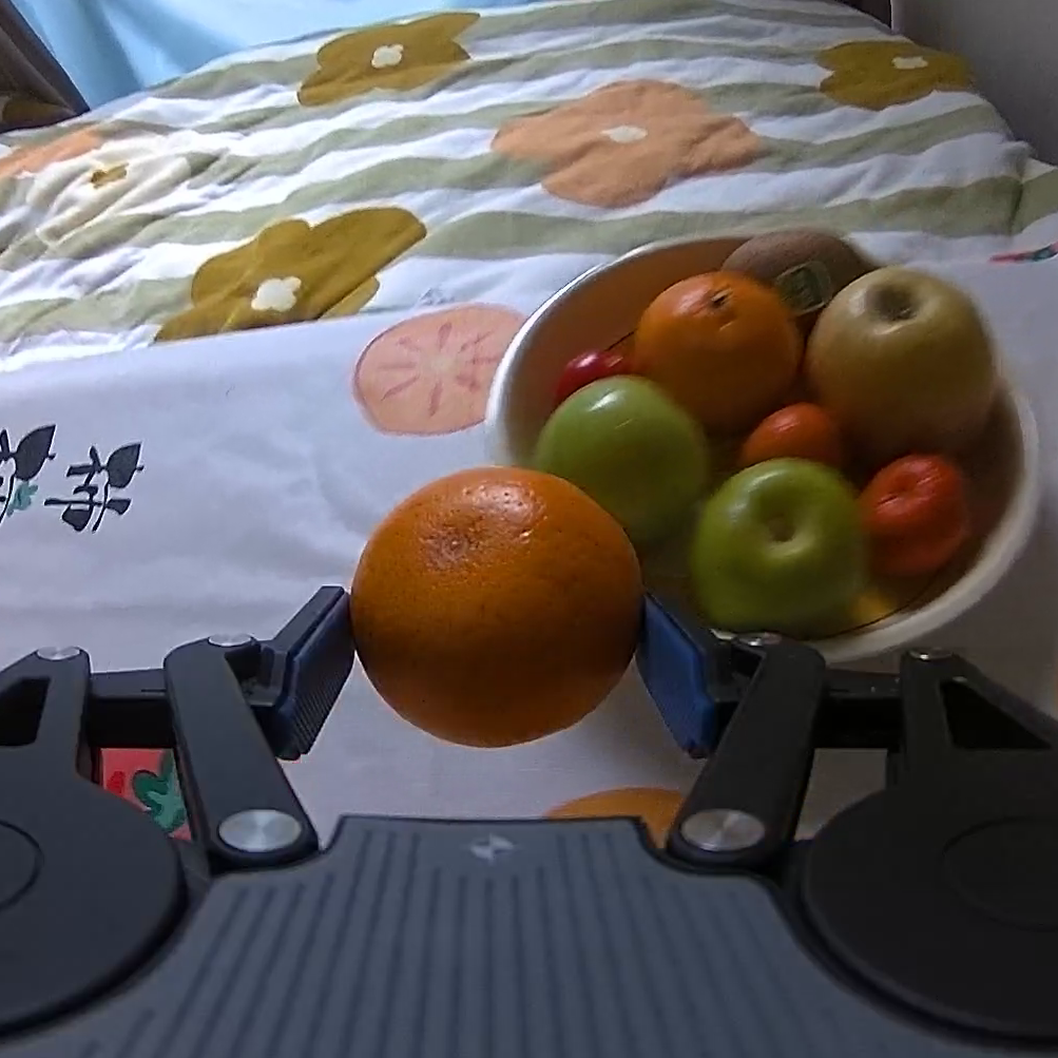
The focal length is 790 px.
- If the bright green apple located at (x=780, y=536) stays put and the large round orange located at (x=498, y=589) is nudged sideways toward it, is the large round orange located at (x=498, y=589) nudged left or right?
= right
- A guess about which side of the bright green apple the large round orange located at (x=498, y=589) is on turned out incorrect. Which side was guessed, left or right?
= right
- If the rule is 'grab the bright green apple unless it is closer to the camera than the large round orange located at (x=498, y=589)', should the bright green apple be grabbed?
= yes
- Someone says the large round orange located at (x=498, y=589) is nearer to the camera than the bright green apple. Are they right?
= yes
